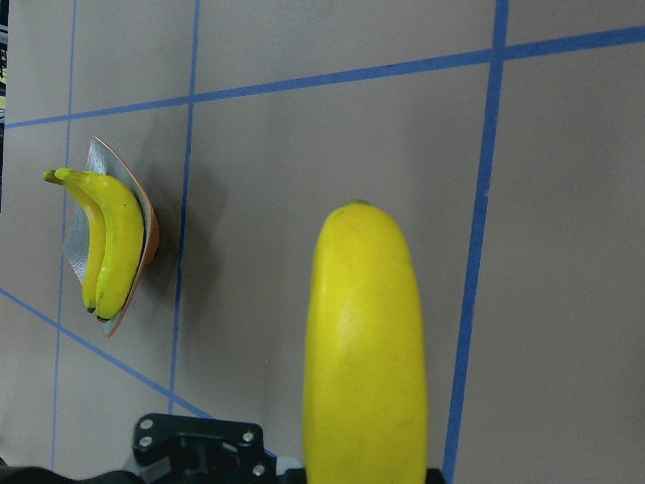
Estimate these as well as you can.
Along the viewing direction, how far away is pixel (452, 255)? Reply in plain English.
The picture puts pixel (452, 255) at a depth of 36.9 centimetres.
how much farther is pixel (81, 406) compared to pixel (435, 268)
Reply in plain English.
The additional distance from the camera to pixel (81, 406), beyond pixel (435, 268), is 45.4 centimetres.
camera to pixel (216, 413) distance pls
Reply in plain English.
Pixel (216, 413) appears at a camera distance of 57.1 centimetres.
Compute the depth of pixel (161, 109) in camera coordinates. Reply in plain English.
In camera coordinates, pixel (161, 109) has a depth of 65.4 centimetres.
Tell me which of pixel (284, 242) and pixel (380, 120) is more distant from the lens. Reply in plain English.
Of the pair pixel (284, 242) and pixel (380, 120), the one farther out is pixel (284, 242).
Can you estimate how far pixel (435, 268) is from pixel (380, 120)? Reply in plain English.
Going straight from pixel (380, 120) to pixel (435, 268) covers 14.0 centimetres.
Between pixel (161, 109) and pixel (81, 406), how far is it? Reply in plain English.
Taking depth into account, pixel (81, 406) and pixel (161, 109) are 55.5 centimetres apart.
